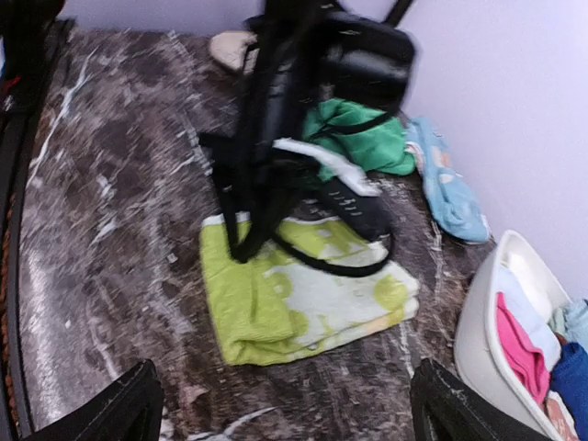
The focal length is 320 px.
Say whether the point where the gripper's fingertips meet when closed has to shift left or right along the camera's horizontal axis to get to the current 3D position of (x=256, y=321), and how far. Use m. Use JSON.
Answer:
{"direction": "left", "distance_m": 0.022}

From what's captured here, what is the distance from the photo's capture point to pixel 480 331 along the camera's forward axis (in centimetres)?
26.6

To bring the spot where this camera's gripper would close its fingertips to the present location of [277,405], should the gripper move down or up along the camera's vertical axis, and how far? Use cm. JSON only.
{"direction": "down", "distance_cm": 9.2}

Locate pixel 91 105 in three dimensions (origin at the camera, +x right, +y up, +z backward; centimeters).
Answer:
(-23.8, 14.2, -31.8)

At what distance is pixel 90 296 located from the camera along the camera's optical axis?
0.683ft

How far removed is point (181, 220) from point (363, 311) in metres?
0.191

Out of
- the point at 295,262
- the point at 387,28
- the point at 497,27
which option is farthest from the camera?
the point at 497,27

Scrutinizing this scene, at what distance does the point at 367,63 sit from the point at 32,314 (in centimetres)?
31.2

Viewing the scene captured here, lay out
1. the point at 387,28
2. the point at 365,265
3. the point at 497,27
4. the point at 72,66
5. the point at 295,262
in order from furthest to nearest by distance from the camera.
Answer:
the point at 497,27
the point at 72,66
the point at 365,265
the point at 295,262
the point at 387,28

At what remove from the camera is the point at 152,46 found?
1.449 ft

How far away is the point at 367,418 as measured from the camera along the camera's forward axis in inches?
9.28

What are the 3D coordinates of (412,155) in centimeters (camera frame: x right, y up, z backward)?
(21.5, 11.0, -49.4)

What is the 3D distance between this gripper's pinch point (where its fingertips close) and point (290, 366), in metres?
0.163

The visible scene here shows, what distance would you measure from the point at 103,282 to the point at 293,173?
17.2 centimetres

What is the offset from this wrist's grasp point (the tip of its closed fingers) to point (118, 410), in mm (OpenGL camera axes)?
(-43, 4, 31)

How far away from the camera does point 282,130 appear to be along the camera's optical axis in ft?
0.716

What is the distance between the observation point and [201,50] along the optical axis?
48.7cm

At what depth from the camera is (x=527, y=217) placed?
0.472m

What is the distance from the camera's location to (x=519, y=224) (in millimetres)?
488

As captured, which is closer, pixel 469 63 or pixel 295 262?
pixel 295 262

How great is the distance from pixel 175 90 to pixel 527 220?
63.9 centimetres

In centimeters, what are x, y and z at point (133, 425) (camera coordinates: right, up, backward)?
(-4.6, -6.2, -7.4)

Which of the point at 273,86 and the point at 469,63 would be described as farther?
the point at 469,63

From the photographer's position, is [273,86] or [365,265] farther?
[365,265]

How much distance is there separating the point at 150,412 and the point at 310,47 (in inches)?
9.25

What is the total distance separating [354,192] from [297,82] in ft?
0.295

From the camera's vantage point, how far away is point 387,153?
43.6cm
